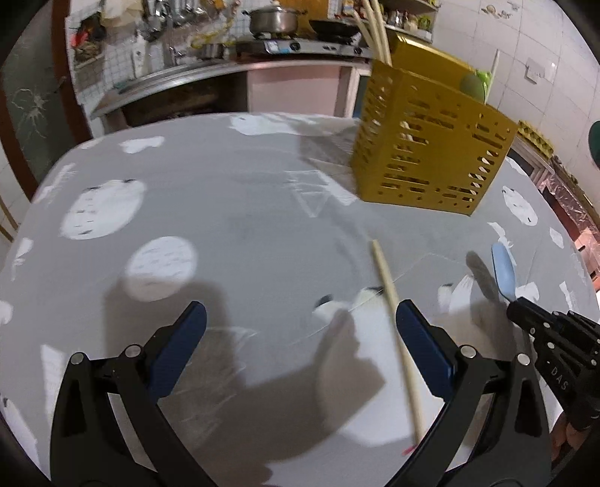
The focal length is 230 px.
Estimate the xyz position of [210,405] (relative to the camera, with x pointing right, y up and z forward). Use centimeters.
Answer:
(-5.1, -9.7, 10.1)

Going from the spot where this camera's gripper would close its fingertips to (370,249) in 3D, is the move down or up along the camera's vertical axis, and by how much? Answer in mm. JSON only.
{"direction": "up", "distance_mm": 26}

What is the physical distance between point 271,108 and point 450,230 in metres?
0.984

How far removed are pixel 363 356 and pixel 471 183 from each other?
20.9 cm

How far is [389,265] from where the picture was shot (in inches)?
6.82

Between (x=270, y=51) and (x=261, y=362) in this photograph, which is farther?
(x=270, y=51)

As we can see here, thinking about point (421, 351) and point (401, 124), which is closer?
point (421, 351)

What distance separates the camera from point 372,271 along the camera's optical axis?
169 mm

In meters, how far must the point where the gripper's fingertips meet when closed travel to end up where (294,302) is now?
0.021

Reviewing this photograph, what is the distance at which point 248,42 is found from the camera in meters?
0.791

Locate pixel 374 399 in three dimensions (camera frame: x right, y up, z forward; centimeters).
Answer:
(4.5, -9.8, 11.0)

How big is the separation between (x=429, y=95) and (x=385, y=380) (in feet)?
0.669

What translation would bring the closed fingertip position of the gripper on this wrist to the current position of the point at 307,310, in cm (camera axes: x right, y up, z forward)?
(0.5, -1.2, 1.6)

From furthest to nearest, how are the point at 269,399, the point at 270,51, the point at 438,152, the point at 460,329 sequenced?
the point at 270,51 → the point at 438,152 → the point at 460,329 → the point at 269,399

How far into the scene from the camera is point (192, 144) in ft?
0.840

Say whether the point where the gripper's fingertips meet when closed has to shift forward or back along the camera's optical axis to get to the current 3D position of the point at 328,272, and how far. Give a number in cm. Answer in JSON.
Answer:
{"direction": "forward", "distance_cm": 3.5}

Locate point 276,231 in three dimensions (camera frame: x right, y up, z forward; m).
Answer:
(-0.019, 0.006, 0.184)

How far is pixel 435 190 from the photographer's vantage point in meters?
0.205

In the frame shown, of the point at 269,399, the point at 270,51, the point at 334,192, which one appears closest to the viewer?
the point at 269,399

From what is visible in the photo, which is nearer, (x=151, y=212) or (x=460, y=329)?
(x=460, y=329)

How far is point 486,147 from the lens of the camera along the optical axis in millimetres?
157

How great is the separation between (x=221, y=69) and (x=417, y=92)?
80.7cm

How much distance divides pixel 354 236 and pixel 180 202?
160 mm

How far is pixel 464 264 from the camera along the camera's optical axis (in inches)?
7.06

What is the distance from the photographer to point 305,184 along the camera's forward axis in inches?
8.73

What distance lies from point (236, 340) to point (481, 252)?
0.798 feet

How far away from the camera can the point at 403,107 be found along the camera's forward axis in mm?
144
